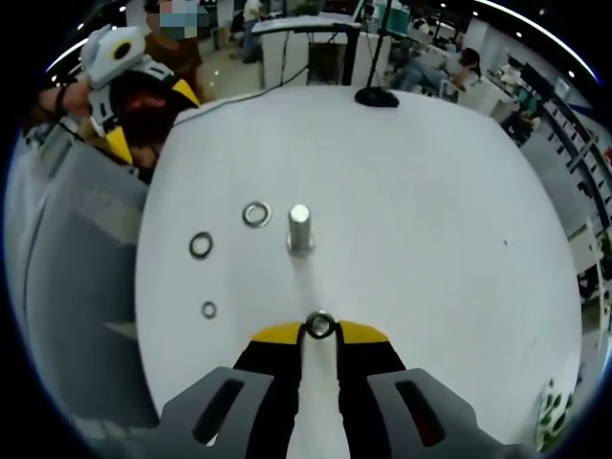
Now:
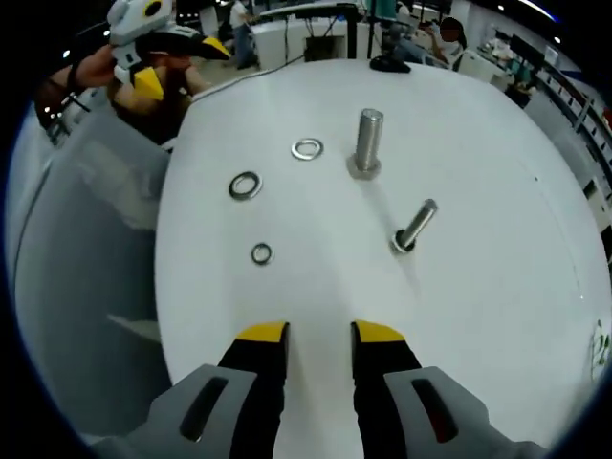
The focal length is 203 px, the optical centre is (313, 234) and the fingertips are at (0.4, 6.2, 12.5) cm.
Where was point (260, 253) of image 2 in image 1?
[208, 309]
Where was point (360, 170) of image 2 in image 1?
[295, 250]
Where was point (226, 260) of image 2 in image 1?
[184, 308]
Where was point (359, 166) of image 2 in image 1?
[293, 247]
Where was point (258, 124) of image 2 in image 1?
[222, 174]
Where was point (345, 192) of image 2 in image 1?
[282, 265]
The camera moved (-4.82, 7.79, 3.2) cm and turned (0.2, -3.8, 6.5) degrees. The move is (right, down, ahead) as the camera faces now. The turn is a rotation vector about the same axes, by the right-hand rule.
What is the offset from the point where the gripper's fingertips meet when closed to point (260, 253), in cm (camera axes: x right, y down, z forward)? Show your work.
Same point in image 1: (208, 309)
Lens distortion: too large to triangulate
Depth ≈ 16.2 cm
Right of the camera = (x - centre x) × depth / focal length = (260 - 313) × 16.2 / 203 = -4.2 cm
Down from the camera = (y - centre y) × depth / focal length = (253 - 234) × 16.2 / 203 = 1.5 cm
From the fingertips = (right, down, depth) - fingertips = (-4.2, 1.5, 16.2) - (0.4, 6.2, 12.5) = (-4.6, -4.7, 3.7) cm
Would closing now pinch that exact spot? no
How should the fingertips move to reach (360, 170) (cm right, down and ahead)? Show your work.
Same point in image 1: (295, 250)
Lens distortion: small
Without the rotation = (295, 250) rotated by (-0.2, 3.8, -6.5) degrees = (310, 252)
Disparity in y = 252 - 170 = 82 px
Pixels from centre = 252 - 234 = 18 px
Depth = (focal length × move down - pixels from centre × move ahead) / disparity = (203 × 7.79 - 18 × 3.2) / 82 = (1581.37 - 57.6) / 82 = 1523.77 / 82 = 18.6 cm
Right of the camera ≈ 4.6 cm
Down from the camera ≈ -6.1 cm
From the fingertips = (right, down, depth) - fingertips = (4.6, -6.1, 18.6) - (0.4, 6.2, 12.5) = (4.2, -12.3, 6.1) cm
Would closing now pinch that exact spot? no
